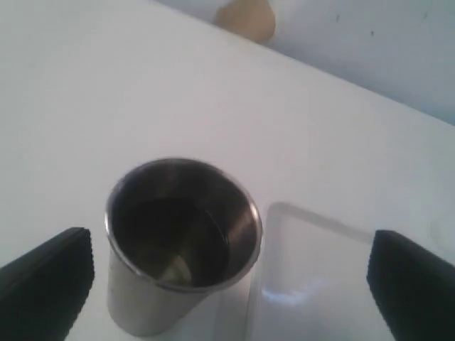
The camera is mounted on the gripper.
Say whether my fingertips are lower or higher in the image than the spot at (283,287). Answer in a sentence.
The fingertips are higher in the image.
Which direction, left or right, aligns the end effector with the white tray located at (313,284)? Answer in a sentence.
Relative to my fingers, the white tray located at (313,284) is on my right.
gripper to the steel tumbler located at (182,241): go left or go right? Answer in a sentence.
Relative to my fingers, the steel tumbler located at (182,241) is on my left.
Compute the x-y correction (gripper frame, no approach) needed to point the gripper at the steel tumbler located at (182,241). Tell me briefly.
It's 1.4 inches to the left and 3.2 inches down.
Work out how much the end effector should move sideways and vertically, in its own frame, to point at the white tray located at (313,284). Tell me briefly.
Shift 3.2 inches to the right and 6.4 inches down.
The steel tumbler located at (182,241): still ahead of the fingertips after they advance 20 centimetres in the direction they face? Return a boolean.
False
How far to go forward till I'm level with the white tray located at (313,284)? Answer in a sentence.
For the fingertips to be even with the white tray located at (313,284), the arm must advance 6.7 inches.
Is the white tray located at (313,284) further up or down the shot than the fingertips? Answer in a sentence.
In the shot, the white tray located at (313,284) appears further down.
